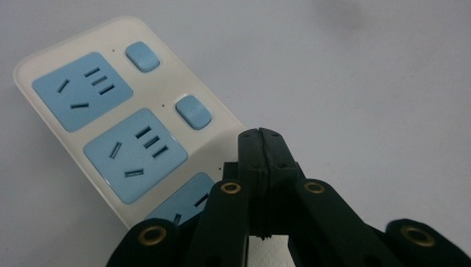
What is the longest dimension of the blue switch @ x=192, y=112? I need it in metres. Return JSON.
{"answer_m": 0.019}
The blue switch @ x=192, y=112: how wide? I need it in metres. Return JSON.
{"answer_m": 0.012}
What's the range from the camera to the blue switch @ x=192, y=112? I need it in metres. Return JSON.
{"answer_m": 0.120}
